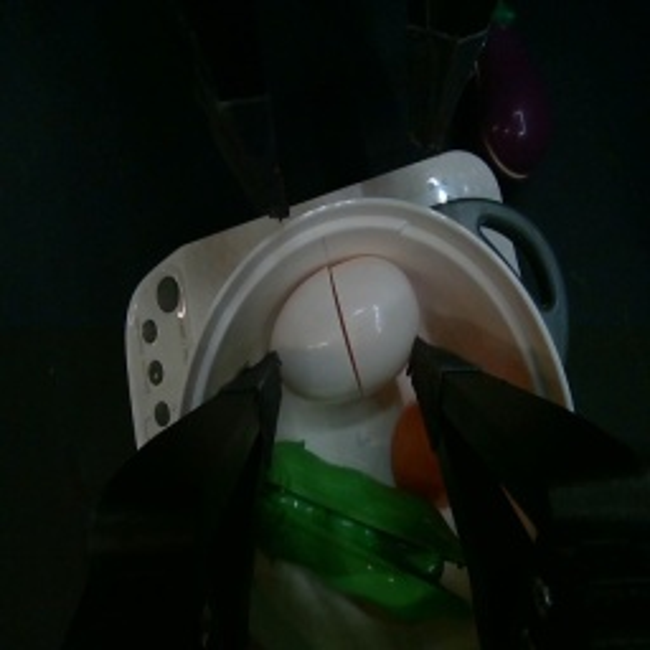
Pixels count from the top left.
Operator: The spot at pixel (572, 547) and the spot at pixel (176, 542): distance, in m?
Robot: My estimate is 0.07 m.
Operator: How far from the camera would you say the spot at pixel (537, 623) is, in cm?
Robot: 8 cm from the camera.
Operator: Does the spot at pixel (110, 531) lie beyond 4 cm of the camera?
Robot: Yes
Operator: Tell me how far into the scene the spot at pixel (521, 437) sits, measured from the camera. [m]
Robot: Its depth is about 0.08 m.
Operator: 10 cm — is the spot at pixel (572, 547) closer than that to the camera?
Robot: Yes
